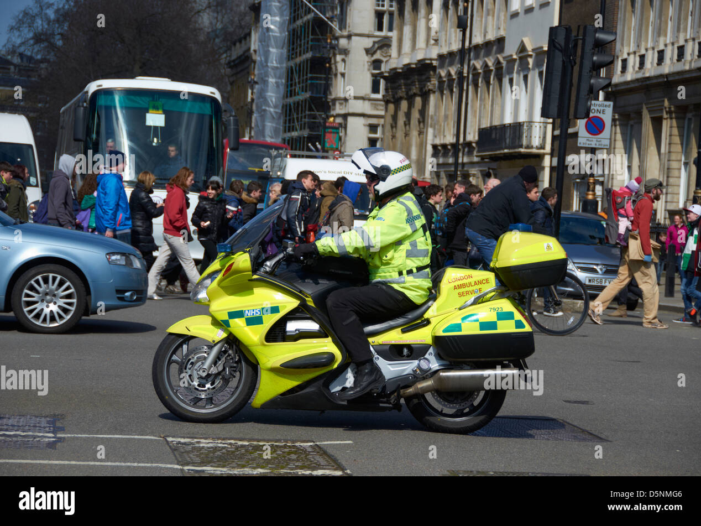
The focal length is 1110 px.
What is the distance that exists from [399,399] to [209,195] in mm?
10084

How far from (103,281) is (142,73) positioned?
42634 millimetres

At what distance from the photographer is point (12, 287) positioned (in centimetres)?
1152

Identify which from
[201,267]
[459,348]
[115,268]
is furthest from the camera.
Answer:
[201,267]

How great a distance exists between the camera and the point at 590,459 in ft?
22.1

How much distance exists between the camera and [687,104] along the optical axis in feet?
105

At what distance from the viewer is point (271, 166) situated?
34.8 metres

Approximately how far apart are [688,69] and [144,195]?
20100 mm

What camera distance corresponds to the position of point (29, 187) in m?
23.6

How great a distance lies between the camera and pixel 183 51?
52125mm

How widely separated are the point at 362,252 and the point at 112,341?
207 inches

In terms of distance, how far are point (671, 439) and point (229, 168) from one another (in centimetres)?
3122

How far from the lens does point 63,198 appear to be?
16750mm

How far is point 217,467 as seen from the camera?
5.92 m

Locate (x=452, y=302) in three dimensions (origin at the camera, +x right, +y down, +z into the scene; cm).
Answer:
(66, 26, 715)

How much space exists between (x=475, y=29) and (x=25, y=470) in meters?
48.7

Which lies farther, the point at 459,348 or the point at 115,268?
the point at 115,268

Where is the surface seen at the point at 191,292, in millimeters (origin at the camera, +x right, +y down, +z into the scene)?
(-1032, 194, 7180)

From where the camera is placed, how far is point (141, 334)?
12133 mm

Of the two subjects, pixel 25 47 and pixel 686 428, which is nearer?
pixel 686 428

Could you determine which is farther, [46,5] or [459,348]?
[46,5]

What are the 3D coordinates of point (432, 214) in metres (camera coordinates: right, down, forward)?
(1.21, -0.71, 16.42)
